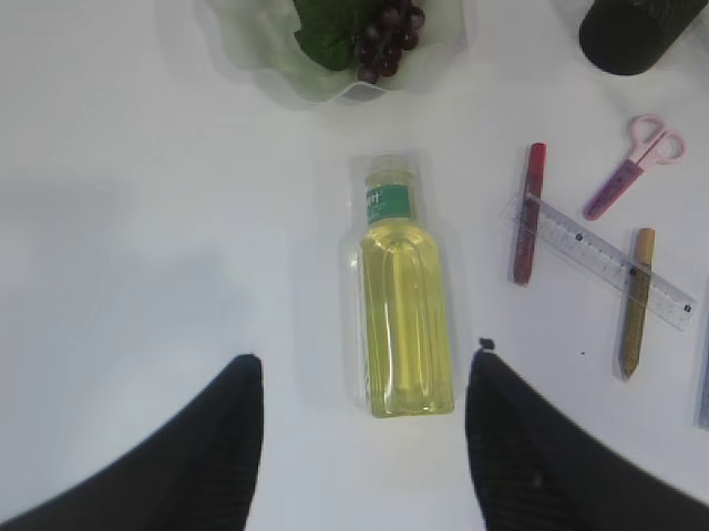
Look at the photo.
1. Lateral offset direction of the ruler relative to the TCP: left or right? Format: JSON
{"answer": "right"}
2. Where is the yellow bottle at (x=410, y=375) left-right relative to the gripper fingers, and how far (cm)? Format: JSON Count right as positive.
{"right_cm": 3.4}
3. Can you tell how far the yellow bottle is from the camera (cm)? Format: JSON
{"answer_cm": 37.5}
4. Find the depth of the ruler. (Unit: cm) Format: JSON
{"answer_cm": 45.9}
